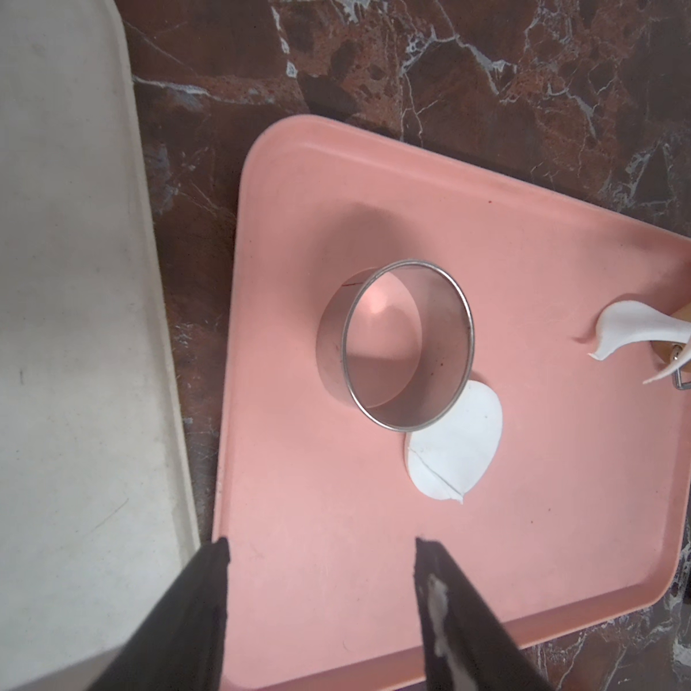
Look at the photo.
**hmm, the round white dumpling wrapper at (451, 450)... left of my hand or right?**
right

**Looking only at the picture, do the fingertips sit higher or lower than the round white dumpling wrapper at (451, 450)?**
lower

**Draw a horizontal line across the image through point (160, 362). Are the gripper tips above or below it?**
below

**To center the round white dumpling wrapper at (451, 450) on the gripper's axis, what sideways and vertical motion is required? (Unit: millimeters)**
right 75 and down 63

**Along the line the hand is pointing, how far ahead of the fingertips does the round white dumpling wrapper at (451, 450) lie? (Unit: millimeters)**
110

